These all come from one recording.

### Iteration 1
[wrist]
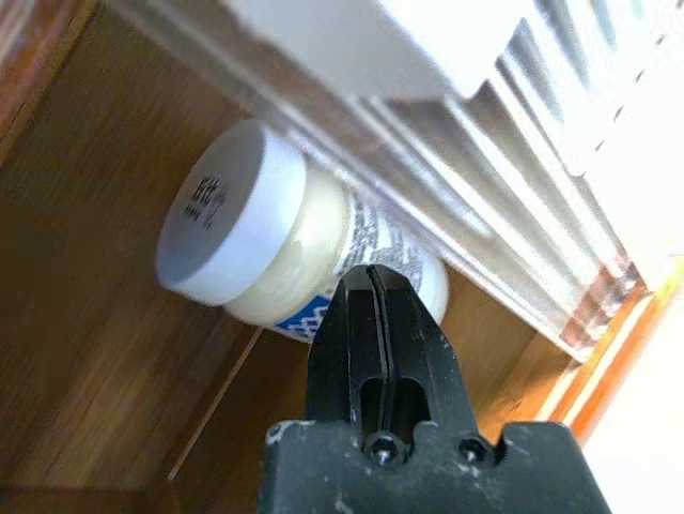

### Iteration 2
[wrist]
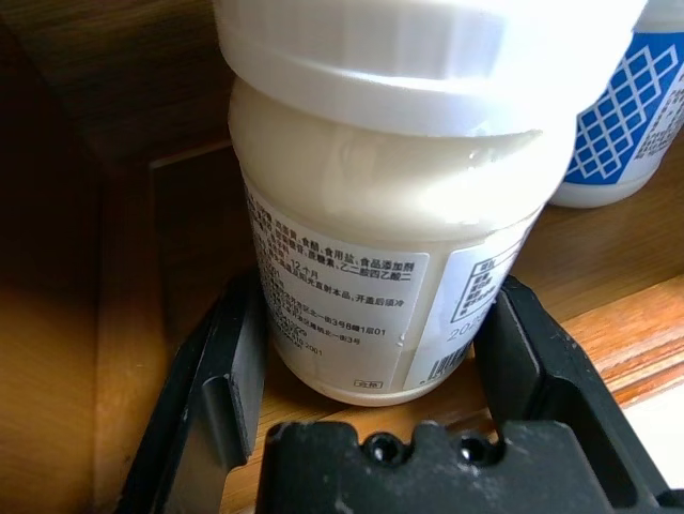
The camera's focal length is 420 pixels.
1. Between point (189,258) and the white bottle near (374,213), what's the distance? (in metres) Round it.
0.11 metres
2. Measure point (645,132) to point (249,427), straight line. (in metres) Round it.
0.13 metres
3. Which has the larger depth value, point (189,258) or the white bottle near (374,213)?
Point (189,258)
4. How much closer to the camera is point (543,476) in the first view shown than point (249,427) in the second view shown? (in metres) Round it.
0.02 metres
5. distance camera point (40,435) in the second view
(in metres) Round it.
0.09 metres
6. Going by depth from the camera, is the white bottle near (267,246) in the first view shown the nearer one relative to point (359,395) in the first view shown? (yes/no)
No
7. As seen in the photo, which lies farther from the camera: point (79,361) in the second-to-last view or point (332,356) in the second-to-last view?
Point (79,361) in the second-to-last view
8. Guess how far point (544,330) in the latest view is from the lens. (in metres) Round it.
0.08 metres
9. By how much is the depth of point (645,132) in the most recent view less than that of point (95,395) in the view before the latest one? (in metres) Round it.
0.11 metres
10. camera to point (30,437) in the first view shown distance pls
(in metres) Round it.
0.22 metres
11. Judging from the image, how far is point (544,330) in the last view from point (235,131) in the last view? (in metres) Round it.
0.06 metres
